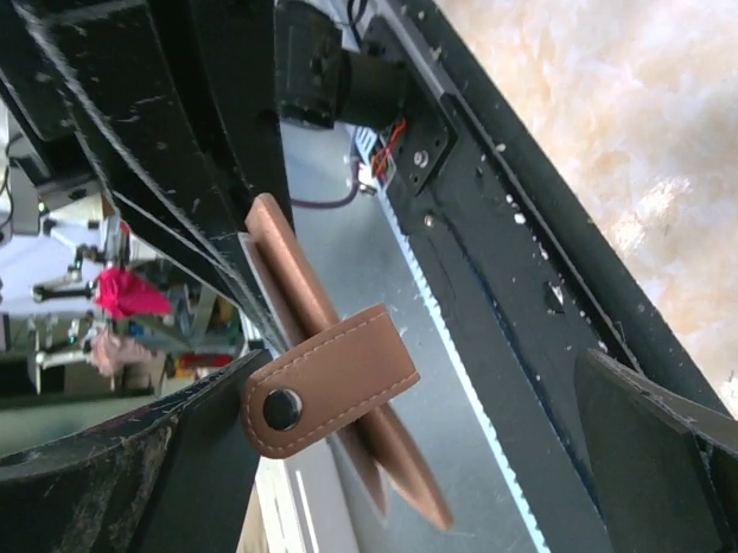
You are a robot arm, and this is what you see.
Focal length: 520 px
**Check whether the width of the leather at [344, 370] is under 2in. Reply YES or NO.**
YES

